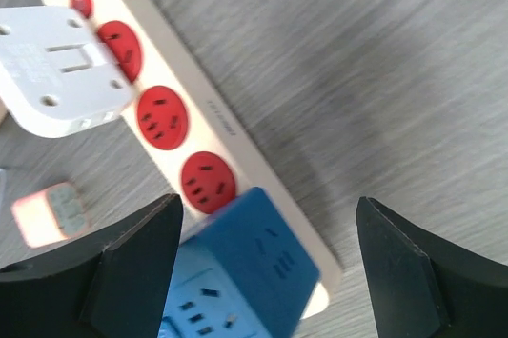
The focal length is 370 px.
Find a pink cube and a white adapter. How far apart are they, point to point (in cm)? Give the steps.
Pink cube: pixel (50, 215), depth ≈ 27.4 cm
White adapter: pixel (58, 80), depth ≈ 17.7 cm
Gap in the image plane ≈ 10.1 cm
Depth gap = 27.4 - 17.7 = 9.7 cm
Straight-line distance = sqrt(gap in the image plane^2 + depth gap^2) = sqrt(10.1^2 + 9.7^2) = 14.0 cm
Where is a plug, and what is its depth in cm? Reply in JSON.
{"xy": [245, 277], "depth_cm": 14.4}
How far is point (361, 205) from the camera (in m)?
0.145
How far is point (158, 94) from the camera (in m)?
0.203
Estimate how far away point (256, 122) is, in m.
0.221
